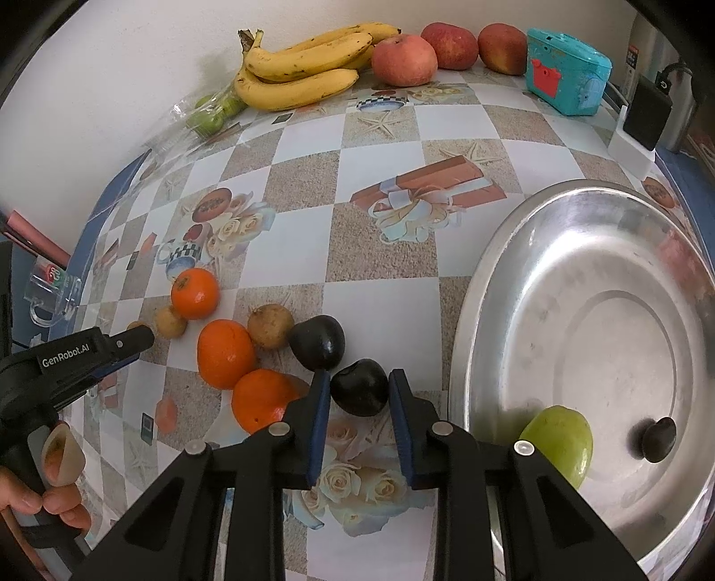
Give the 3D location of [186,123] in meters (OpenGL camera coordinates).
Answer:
(-0.237, 0.256, -0.263)

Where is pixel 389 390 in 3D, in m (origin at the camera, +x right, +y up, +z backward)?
(0.015, -0.037, -0.116)

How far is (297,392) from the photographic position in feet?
0.433

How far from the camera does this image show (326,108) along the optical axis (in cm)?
23.5

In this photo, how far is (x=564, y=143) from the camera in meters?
0.155

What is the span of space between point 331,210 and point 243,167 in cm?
13.0

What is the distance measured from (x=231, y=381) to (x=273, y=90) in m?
0.317

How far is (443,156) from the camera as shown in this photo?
0.175m

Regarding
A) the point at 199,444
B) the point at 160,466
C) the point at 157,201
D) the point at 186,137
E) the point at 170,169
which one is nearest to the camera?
the point at 199,444

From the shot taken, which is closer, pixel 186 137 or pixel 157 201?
pixel 157 201

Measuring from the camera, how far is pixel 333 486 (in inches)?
4.78

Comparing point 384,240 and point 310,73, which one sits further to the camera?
point 310,73

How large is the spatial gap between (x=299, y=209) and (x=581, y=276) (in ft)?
0.642

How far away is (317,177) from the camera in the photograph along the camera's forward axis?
0.647 ft

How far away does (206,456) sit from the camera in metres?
0.063

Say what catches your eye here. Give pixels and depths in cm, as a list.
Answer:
- dark glossy plum (360, 387): 11.6 cm
- steel tray (492, 277): 10.8 cm

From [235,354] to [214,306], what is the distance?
63mm

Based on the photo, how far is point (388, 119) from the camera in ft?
0.669
